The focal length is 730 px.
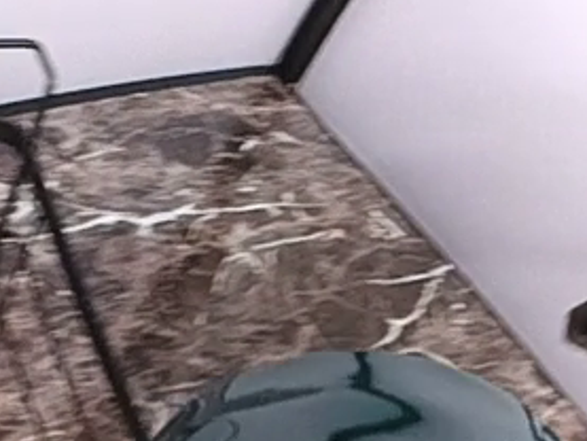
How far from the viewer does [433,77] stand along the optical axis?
2.550ft

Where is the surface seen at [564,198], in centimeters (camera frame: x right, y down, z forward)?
(27.3, -2.8, 70.3)

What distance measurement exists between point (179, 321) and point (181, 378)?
4.9 centimetres

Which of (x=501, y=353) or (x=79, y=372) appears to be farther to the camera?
(x=501, y=353)

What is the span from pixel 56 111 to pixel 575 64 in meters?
0.484

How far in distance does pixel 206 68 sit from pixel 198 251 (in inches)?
11.40

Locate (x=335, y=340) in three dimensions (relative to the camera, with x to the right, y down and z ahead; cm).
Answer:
(3.4, 9.5, 57.5)

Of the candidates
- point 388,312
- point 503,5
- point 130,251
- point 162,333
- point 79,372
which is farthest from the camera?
point 503,5

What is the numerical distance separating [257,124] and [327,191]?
0.103 meters

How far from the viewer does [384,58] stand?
81.6 cm

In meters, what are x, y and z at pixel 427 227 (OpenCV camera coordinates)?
(0.152, 0.007, 0.823)

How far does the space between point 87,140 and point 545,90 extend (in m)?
0.438

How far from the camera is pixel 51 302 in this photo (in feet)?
1.565

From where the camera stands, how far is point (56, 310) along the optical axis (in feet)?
1.555

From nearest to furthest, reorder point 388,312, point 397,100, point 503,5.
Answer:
point 388,312 → point 503,5 → point 397,100

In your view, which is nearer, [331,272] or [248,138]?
[331,272]

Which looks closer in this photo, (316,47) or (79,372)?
(79,372)

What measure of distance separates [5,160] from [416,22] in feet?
1.507

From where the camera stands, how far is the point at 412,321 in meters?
0.633

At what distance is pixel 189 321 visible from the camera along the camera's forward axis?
1.707 feet

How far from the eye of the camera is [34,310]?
466mm

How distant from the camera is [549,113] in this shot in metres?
0.697

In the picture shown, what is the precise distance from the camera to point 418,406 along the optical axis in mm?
89
